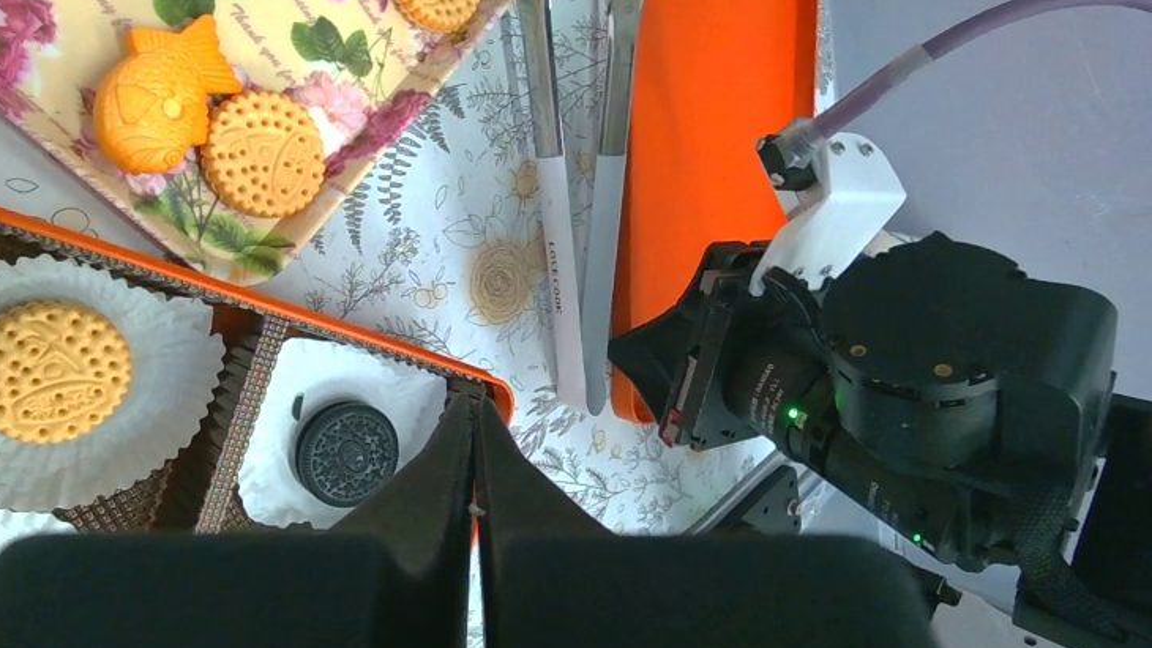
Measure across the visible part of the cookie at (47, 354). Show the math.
Actual size ~ 4.8 cm
Opposite edges: (47, 301), (47, 442)
Apparent size = 442 - 301 = 141 px
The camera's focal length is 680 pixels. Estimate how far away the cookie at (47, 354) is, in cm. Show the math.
Distance = focal length * actual size / apparent size = 680 * 4.8 / 141 = 23.1 cm
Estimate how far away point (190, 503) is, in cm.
23.8
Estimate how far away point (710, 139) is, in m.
0.45
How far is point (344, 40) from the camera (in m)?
0.29
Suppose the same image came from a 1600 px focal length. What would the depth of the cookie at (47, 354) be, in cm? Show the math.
Distance = focal length * actual size / apparent size = 1600 * 4.8 / 141 = 54.5 cm
